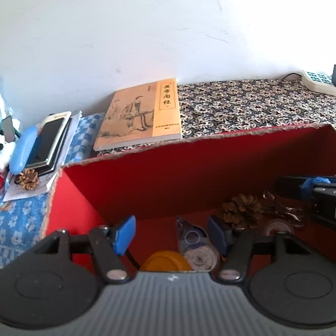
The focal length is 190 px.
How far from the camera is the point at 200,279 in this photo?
5.7cm

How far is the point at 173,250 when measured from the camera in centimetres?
21.4

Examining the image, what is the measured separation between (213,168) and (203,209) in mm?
75

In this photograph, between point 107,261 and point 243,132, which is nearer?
point 107,261

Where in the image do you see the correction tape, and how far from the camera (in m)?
[198, 245], 0.206 m

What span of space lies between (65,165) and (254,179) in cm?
19.6

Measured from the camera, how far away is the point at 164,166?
17.7 centimetres

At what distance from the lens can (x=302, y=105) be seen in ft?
1.204

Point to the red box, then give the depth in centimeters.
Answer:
(194, 168), 18.1 centimeters

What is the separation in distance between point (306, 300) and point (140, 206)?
0.199 m

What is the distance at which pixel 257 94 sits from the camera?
42.0 centimetres

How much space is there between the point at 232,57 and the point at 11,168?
2.076 feet

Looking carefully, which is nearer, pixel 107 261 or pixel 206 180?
pixel 107 261

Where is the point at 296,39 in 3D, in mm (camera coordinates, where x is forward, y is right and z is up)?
(370, 370, 378)

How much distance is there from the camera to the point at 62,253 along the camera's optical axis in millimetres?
69

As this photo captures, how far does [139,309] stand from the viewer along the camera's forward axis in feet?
0.142

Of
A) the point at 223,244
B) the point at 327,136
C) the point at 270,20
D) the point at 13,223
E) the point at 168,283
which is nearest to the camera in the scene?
the point at 168,283

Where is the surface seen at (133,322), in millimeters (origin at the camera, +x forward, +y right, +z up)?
(38, -10, -41)

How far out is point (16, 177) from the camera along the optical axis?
372mm
